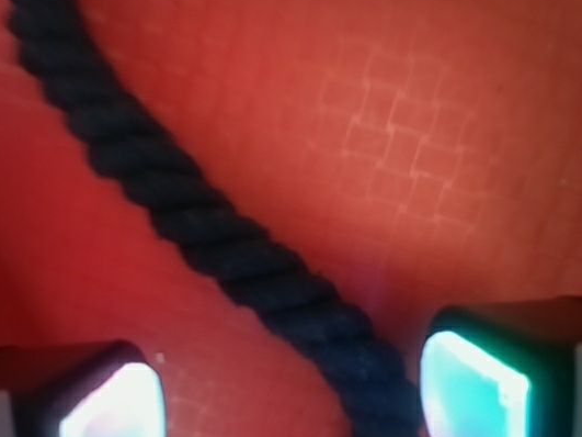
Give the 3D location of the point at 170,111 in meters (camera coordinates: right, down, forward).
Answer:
(-0.027, -0.024, 0.082)

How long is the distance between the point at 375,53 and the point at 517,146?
0.038 meters

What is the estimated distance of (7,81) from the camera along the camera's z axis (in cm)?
8.4

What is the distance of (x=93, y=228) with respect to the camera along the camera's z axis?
3.35 inches

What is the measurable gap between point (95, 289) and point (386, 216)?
7.1 centimetres

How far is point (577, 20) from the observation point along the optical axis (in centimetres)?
7.5

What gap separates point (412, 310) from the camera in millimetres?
82

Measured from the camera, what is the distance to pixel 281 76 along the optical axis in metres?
0.081

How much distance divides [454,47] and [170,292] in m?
0.085

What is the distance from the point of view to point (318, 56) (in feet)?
0.262

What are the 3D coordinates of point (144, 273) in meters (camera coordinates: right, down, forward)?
(-0.035, 0.013, 0.085)

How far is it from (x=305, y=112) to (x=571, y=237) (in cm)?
6.7

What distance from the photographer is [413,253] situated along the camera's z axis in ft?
0.266

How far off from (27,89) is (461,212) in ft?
0.348

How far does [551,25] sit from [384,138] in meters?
0.046

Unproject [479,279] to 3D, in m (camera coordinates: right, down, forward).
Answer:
(0.043, 0.014, 0.080)

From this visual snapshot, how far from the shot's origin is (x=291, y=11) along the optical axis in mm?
80

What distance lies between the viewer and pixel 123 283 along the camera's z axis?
86 mm
